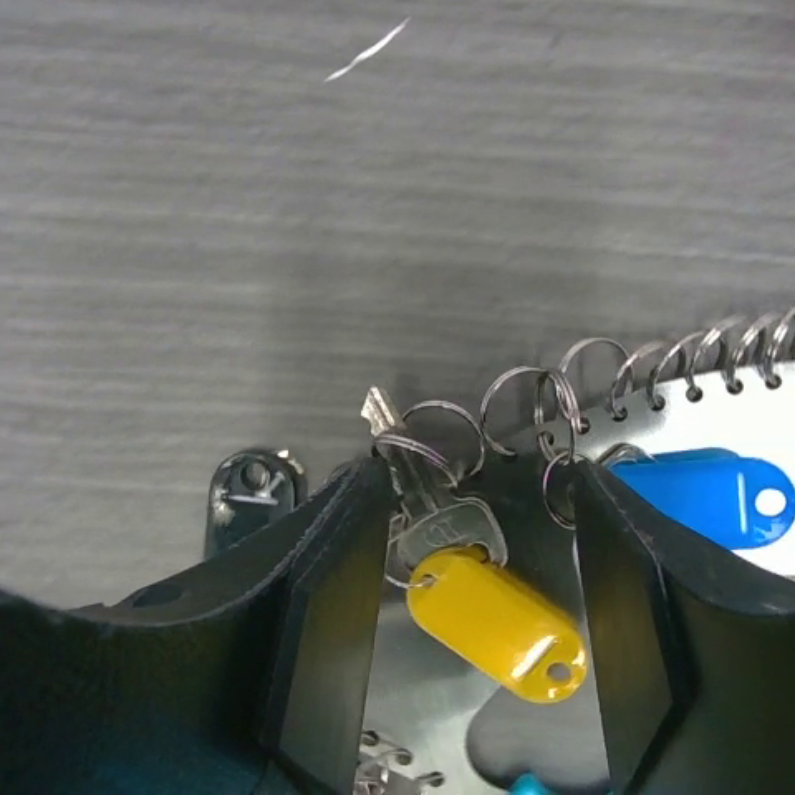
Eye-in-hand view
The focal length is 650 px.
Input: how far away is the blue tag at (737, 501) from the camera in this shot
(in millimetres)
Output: I'd say 155 mm.
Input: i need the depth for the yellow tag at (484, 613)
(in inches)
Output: It's about 6 in away.
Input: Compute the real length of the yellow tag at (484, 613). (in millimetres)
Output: Looks like 48 mm.
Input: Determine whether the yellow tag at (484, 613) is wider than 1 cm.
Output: yep
